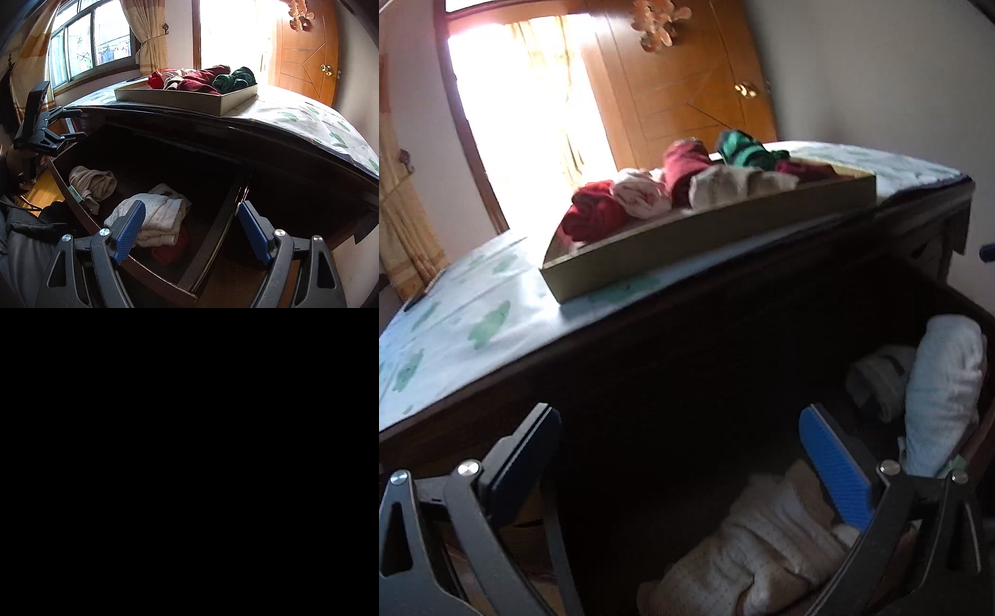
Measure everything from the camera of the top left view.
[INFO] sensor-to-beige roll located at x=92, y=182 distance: 10 inches
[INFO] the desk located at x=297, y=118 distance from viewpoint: 8 inches
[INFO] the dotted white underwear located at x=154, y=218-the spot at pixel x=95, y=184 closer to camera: The dotted white underwear located at x=154, y=218
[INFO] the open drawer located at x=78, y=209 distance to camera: 6 inches
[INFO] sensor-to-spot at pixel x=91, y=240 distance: 2 inches
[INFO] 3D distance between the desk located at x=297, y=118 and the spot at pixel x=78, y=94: 78 inches
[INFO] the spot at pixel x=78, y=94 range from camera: 51 inches
